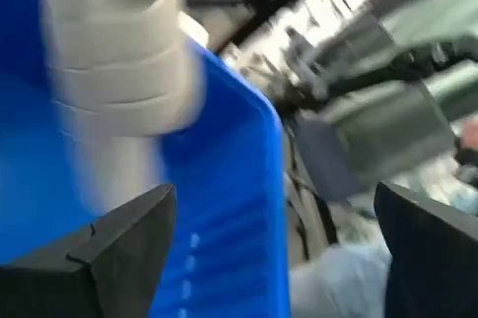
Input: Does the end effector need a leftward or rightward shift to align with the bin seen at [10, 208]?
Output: left
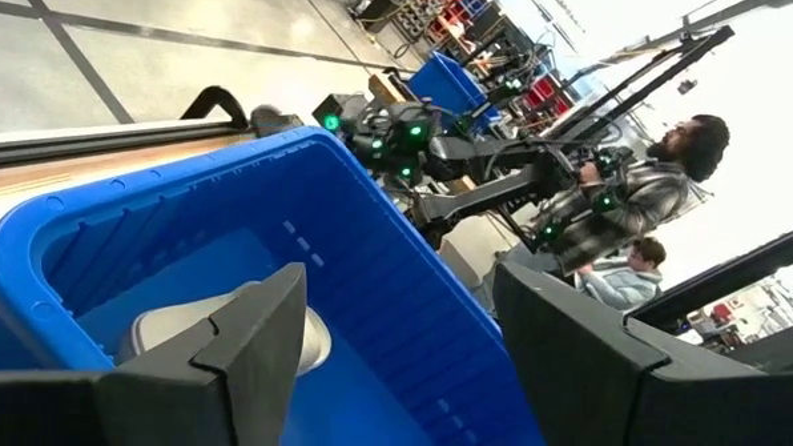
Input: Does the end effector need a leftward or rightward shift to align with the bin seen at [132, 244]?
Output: left
